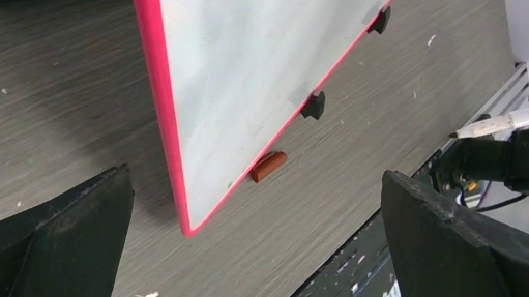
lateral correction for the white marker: right
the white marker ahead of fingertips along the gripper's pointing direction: 7.6cm
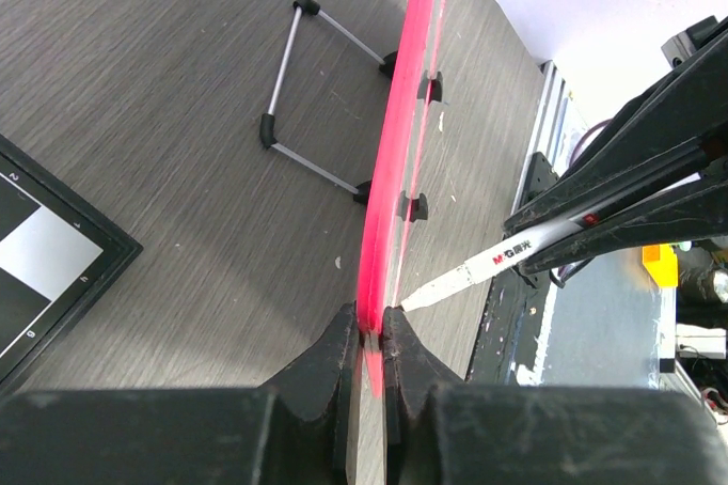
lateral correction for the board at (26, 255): left
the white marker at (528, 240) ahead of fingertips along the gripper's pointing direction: 3.2cm
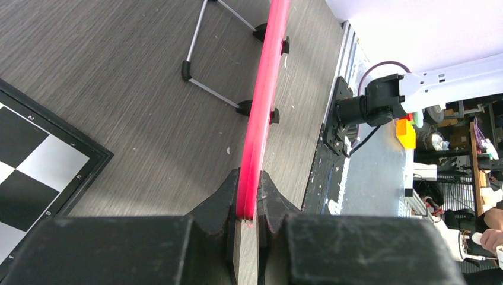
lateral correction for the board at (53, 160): left
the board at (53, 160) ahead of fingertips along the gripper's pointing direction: 4.6cm
